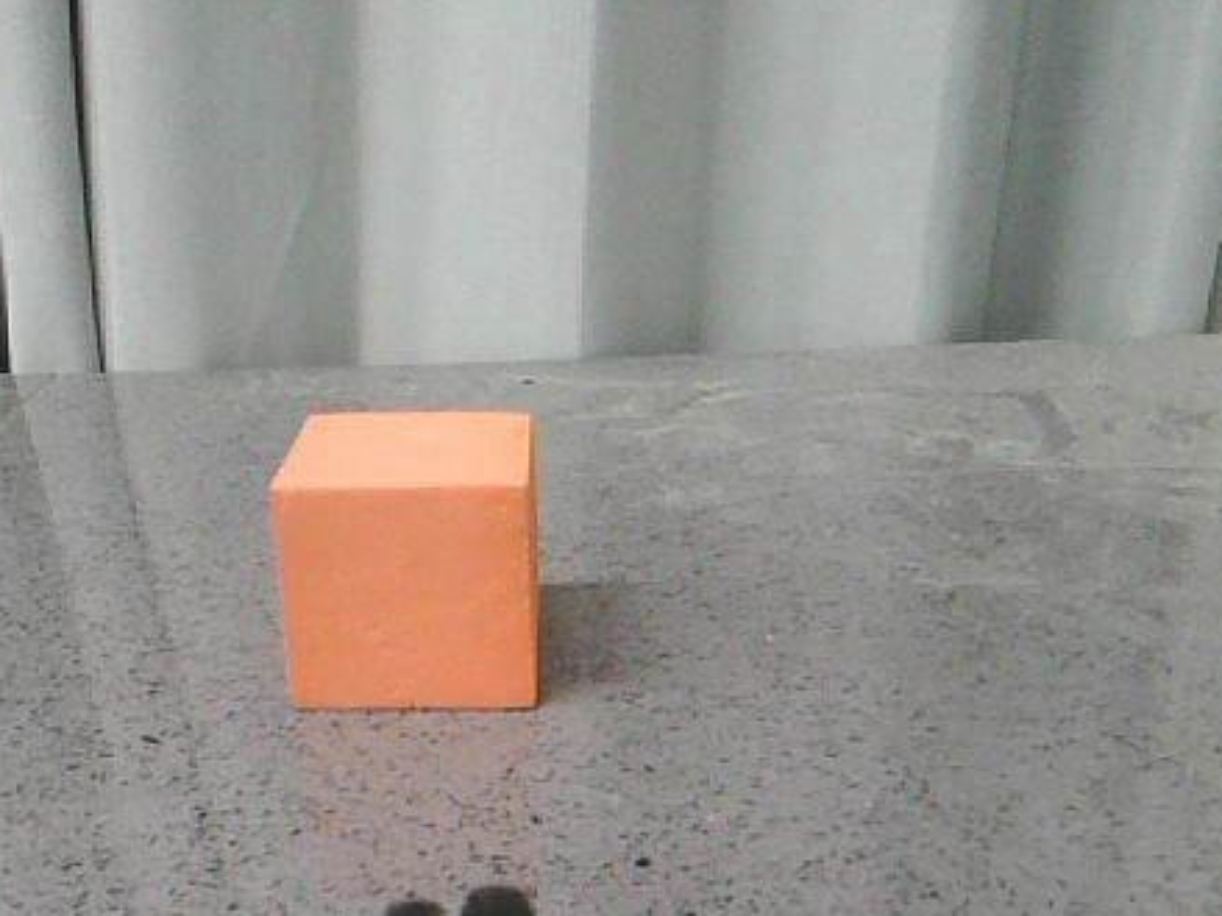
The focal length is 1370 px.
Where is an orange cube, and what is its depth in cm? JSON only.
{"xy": [402, 510], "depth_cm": 31.8}
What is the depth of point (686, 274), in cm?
65.4
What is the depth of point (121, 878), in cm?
28.2
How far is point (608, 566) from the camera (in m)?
0.422
